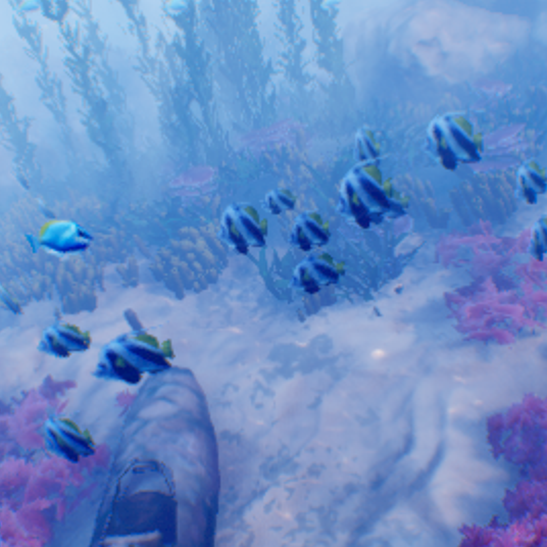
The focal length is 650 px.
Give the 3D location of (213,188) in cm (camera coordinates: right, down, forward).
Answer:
(-135, -188, 1426)

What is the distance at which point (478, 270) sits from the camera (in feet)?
34.1

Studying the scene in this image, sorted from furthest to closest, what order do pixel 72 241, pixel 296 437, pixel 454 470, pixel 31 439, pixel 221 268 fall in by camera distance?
pixel 221 268 > pixel 31 439 > pixel 296 437 > pixel 454 470 > pixel 72 241

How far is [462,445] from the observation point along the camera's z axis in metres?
7.74

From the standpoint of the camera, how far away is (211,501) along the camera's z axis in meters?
7.52

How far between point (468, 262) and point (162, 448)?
20.0ft

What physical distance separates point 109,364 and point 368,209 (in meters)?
2.80

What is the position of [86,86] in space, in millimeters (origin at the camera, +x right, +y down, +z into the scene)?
(-4383, -4378, 15008)

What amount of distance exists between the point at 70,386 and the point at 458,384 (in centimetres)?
579

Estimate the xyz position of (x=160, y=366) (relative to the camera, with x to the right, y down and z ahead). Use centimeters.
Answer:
(-100, 80, 571)

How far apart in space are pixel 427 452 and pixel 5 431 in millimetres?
6242

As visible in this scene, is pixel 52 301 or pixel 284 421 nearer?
pixel 284 421

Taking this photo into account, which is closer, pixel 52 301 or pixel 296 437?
pixel 296 437

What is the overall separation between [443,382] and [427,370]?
1.13 feet

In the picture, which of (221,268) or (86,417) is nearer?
(86,417)

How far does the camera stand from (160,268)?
12501mm

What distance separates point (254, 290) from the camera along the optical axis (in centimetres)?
1234

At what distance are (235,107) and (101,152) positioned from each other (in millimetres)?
9706

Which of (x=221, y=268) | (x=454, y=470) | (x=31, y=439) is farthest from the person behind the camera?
(x=221, y=268)

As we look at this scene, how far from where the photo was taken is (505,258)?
10.3 m

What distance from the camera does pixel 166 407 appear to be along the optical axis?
8744mm

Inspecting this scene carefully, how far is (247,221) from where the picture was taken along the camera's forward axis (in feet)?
20.7

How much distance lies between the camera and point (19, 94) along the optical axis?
103 feet
